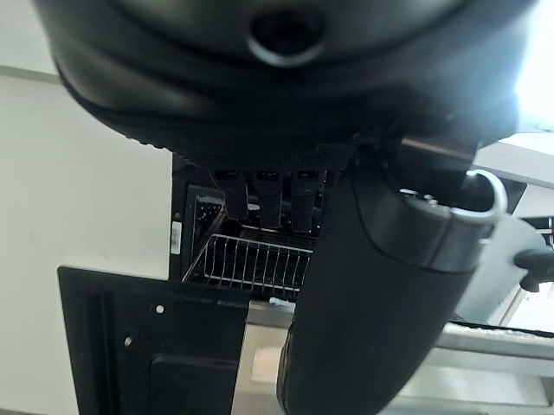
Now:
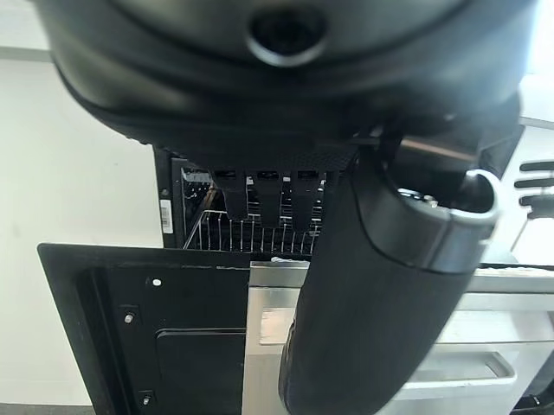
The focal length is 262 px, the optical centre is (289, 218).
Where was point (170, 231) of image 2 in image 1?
[178, 252]
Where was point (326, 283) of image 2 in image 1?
on the gripper
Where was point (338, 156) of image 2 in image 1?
on the gripper
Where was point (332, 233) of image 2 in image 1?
on the gripper
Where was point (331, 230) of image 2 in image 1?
on the gripper
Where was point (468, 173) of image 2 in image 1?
on the gripper
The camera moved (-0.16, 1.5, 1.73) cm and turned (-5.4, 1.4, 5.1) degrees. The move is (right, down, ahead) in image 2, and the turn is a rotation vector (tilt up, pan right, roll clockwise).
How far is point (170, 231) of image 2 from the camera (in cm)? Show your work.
In image 1: (178, 252)
Lens distortion: small
Without the rotation = (178, 252) rotated by (5.4, -1.4, -5.1) degrees = (174, 237)
Disparity in y = 237 - 231 = 6 px, too small to triangulate
Depth: about 47.1 cm
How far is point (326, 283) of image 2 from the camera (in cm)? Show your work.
In image 1: it moves with the camera, so can't triangulate
Depth: about 7.2 cm
